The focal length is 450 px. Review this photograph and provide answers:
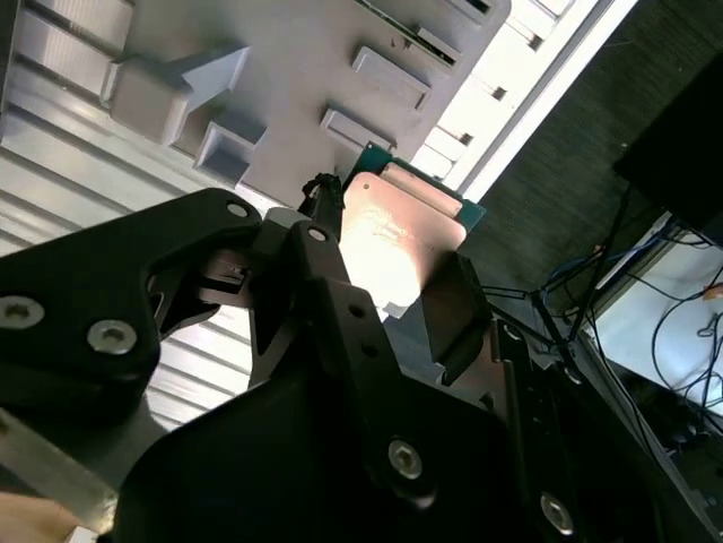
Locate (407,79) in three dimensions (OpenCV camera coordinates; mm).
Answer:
(32, -129, 306)

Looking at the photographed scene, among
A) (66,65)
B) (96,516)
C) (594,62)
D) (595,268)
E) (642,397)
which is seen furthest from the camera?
(642,397)

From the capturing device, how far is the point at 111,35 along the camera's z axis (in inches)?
12.22

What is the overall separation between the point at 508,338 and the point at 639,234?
1.436 metres

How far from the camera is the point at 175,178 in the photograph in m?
0.367

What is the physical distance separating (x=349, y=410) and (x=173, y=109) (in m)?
0.176

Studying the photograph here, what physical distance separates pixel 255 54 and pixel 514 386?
0.296 metres

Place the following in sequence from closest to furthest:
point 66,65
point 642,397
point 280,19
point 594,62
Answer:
1. point 280,19
2. point 66,65
3. point 594,62
4. point 642,397

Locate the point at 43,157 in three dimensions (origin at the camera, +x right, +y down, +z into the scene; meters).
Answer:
(-0.256, -0.089, 0.358)

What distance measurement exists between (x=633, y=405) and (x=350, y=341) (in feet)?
3.680

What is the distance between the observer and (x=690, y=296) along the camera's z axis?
1280 millimetres

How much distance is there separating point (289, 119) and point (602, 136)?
111.5cm

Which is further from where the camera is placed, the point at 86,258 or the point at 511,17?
the point at 511,17

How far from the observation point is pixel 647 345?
4.524 ft

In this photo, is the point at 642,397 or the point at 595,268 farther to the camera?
the point at 642,397

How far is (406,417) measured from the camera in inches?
2.82

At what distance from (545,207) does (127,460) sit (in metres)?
1.367

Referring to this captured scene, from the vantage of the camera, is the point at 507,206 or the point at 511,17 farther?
the point at 507,206

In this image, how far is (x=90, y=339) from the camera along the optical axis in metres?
0.064

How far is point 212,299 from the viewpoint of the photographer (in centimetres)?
10.7

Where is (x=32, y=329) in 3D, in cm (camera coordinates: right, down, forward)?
(-4.5, 0.8, 6.1)

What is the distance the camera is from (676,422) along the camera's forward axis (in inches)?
66.53

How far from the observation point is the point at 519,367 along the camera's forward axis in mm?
103
